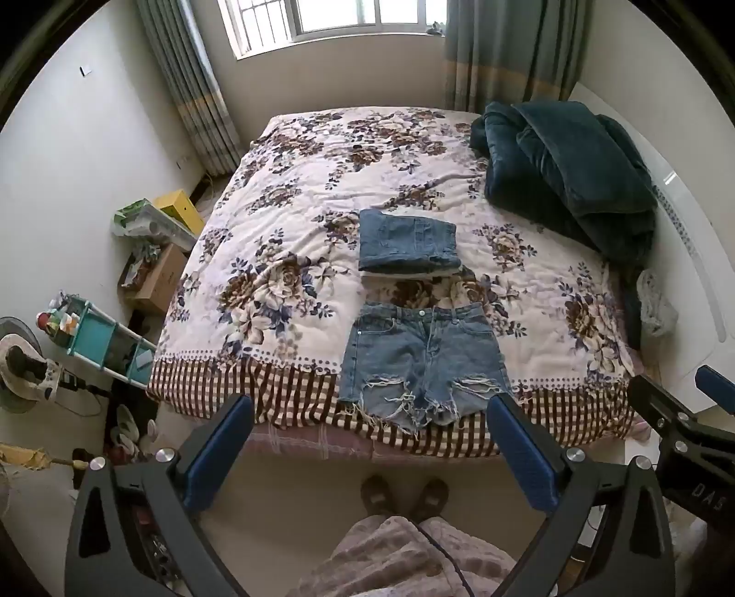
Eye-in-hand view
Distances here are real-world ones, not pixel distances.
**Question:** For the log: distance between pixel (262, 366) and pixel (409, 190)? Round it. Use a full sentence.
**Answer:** Pixel (409, 190) lies at a distance from pixel (262, 366) of about 85 cm.

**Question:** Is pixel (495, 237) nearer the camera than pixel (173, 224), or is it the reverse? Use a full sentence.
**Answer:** When pixel (495, 237) and pixel (173, 224) are compared by distance to the camera, the closer is pixel (495, 237).

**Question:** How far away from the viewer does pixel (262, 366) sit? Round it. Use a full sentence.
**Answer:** In this image, the depth of pixel (262, 366) is roughly 76 cm.

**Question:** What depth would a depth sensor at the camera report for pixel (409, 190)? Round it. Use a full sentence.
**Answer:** Seen from the camera, pixel (409, 190) lies at a depth of 105 cm.

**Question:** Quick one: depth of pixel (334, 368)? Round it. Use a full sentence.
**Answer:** From where the picture was taken, pixel (334, 368) is about 75 cm away.

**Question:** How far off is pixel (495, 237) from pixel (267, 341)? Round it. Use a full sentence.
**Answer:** The distance of pixel (267, 341) from pixel (495, 237) is about 86 cm.

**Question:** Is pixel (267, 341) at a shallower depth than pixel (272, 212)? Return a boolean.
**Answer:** True

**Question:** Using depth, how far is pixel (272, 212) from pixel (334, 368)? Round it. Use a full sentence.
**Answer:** The 3D distance between pixel (272, 212) and pixel (334, 368) comes to 71 cm.

